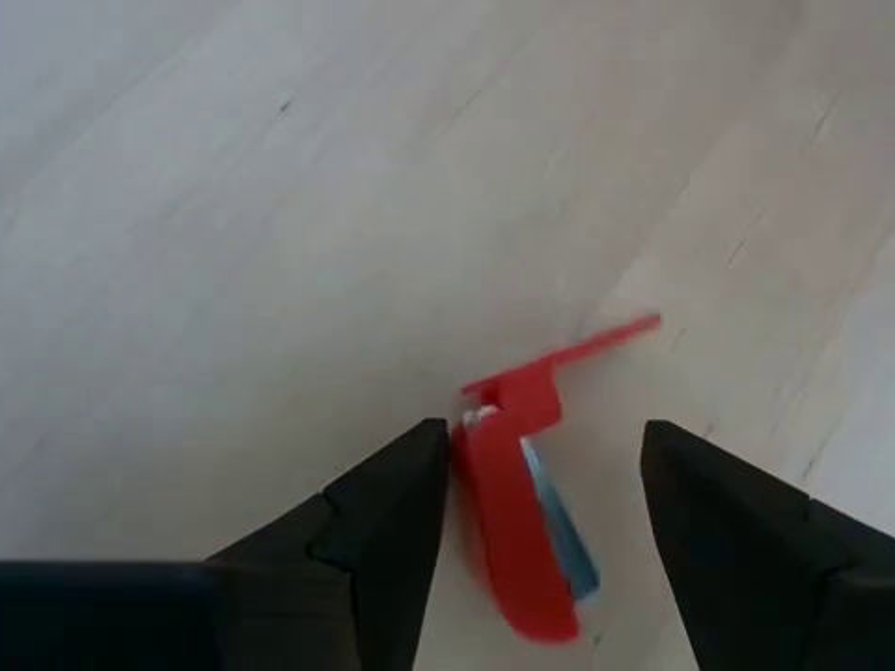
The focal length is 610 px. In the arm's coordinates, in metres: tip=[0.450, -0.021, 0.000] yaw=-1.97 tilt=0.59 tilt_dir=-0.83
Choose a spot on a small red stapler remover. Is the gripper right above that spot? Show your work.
Small red stapler remover: pixel (515, 500)
Where the gripper would land: (542, 446)
Gap right in the image ≈ -0.006 m
Gap up in the image ≈ -0.009 m
Image right, in the arm's axes = (cos(yaw), sin(yaw)) = (cos(-1.97), sin(-1.97)) = (-0.389, -0.921)
Image up, in the arm's axes = (-sin(yaw), cos(yaw)) = (0.921, -0.389)
Move = gap right * image right + gap up * image up = -0.006 * (-0.389, -0.921) + (-0.009) * (0.921, -0.389) = (-0.006, 0.009) m
New position = tip + move = (0.450, -0.021) + (-0.006, 0.009) = (0.444, -0.012) m
Distance to move = sqrt((-0.006)^2 + 0.009^2) = 0.011 m
Lined up (within 0.02 m)? 0.011 < 0.02, so yes
